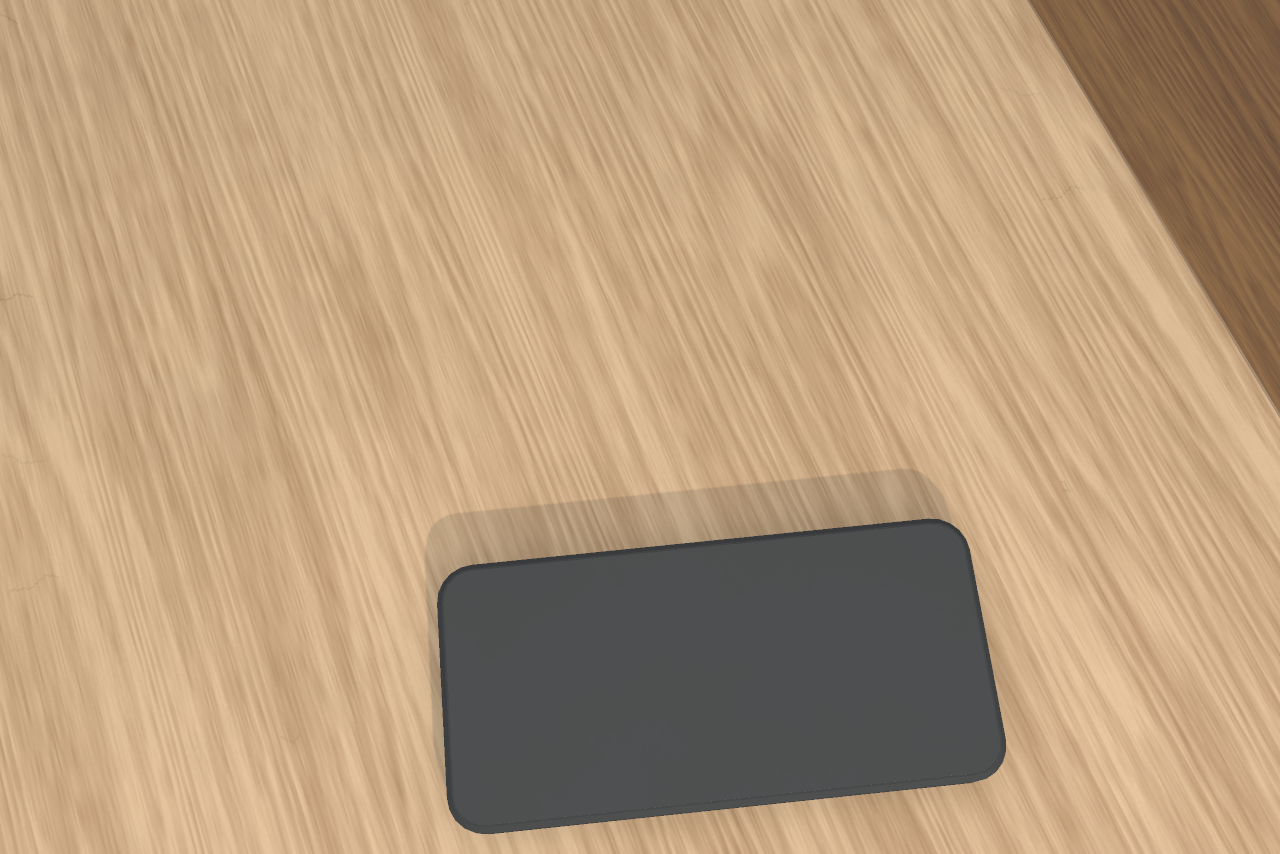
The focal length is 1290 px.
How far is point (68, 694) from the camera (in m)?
0.34
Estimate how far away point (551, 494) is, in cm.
36.0
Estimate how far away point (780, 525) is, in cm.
35.6
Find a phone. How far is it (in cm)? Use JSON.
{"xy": [714, 676], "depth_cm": 33.5}
